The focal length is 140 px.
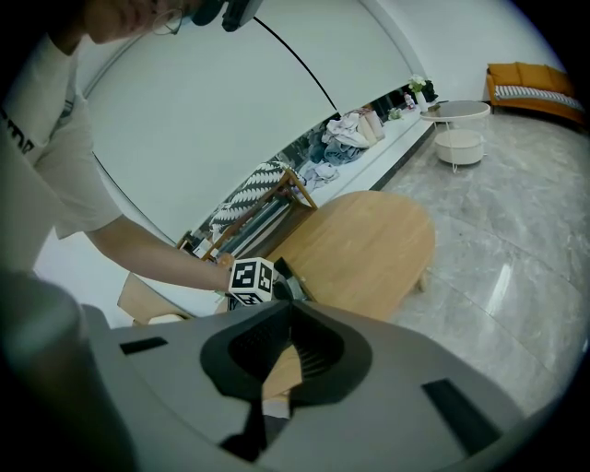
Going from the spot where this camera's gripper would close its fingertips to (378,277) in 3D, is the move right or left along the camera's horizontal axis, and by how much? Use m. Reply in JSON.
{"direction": "right", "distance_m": 0.206}

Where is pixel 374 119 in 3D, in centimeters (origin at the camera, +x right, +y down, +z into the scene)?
(63.6, -90.2, 81.6)

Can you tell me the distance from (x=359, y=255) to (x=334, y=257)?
81 millimetres

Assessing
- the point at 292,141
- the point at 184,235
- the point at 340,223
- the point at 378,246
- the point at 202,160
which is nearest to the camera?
the point at 378,246

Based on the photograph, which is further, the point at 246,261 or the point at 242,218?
the point at 242,218

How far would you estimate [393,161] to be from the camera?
1.051 metres

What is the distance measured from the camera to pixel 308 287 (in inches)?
15.78

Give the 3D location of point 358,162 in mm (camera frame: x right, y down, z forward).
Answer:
(498, -553, 951)

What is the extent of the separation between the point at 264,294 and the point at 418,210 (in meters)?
0.457

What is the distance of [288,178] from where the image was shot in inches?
22.67

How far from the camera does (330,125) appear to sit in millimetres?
931

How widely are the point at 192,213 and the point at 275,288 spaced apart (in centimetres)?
94.8

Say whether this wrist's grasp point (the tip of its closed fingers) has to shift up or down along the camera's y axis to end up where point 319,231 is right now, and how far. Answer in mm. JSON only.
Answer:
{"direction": "up", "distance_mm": 63}

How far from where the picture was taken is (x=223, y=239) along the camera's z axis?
0.573 metres

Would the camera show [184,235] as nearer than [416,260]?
No

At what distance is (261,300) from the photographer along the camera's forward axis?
249 mm

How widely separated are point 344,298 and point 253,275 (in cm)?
22.2

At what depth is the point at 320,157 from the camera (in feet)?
4.122

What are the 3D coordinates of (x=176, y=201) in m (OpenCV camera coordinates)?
(-0.852, -0.240, 0.828)

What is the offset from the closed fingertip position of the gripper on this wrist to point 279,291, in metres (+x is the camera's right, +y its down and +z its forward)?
(-0.030, 0.101, 0.250)

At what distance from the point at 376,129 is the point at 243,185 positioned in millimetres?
1120

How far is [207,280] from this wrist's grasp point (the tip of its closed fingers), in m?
0.236

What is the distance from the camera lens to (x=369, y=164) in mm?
987

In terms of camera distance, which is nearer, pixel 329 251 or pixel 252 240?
pixel 329 251

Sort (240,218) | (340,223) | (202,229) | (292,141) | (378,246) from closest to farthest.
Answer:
(378,246), (340,223), (240,218), (292,141), (202,229)

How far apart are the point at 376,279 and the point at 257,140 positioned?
1.051 metres

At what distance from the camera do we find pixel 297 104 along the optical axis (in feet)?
2.685
